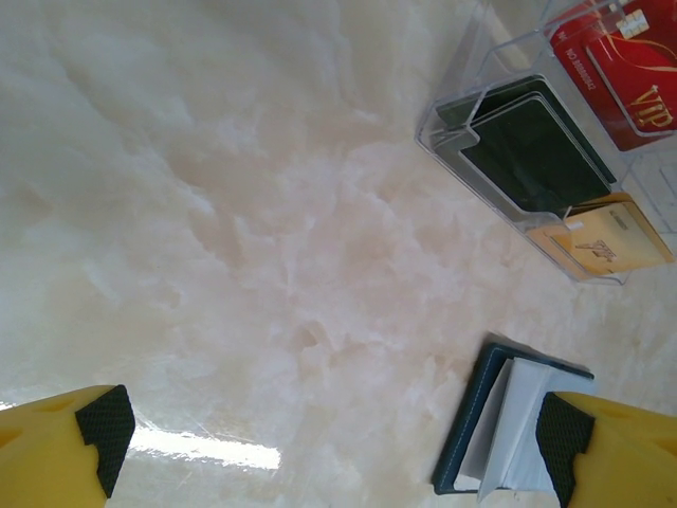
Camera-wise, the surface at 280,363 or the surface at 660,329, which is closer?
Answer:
It's the surface at 280,363.
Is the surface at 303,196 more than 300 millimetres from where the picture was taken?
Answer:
No
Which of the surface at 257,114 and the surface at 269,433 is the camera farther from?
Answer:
My answer is the surface at 269,433.
